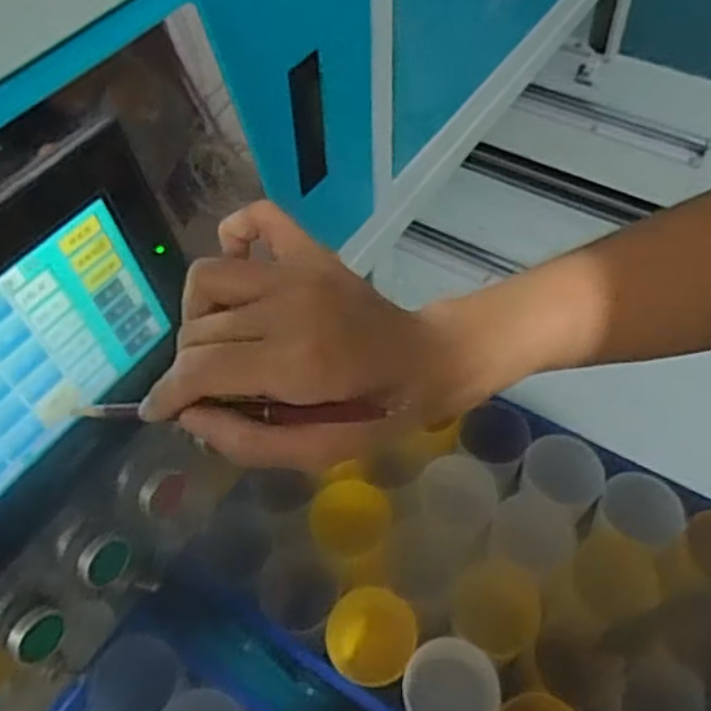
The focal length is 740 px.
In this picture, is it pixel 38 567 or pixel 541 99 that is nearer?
pixel 38 567

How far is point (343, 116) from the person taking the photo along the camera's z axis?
0.568 m

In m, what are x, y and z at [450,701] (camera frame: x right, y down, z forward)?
(0.074, 0.267, 0.603)

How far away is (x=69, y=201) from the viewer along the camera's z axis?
324 mm

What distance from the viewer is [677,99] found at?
43.14 inches

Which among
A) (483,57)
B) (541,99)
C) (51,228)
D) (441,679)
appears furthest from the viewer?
(541,99)

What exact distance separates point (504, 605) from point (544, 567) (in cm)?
4.0

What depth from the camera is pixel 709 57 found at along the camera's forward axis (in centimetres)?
134.4

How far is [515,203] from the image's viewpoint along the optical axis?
0.988 meters

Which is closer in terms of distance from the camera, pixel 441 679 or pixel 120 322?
pixel 120 322

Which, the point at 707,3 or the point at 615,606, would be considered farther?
the point at 707,3

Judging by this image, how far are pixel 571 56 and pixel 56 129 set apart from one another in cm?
104.3

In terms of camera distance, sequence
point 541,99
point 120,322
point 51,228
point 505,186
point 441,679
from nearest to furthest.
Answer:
point 51,228
point 120,322
point 441,679
point 505,186
point 541,99

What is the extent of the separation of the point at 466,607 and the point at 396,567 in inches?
2.25

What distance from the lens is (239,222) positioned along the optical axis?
0.313 m

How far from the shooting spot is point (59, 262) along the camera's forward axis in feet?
1.078

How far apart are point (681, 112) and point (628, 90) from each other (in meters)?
0.090

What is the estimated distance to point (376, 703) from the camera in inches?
20.53

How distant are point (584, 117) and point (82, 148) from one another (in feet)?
3.041

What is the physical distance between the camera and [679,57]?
1.351 m

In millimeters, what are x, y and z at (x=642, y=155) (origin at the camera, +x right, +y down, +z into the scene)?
(410, -287, 1035)

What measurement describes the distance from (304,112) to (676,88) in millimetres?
856

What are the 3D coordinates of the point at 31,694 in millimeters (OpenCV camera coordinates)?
(-165, 171, 394)
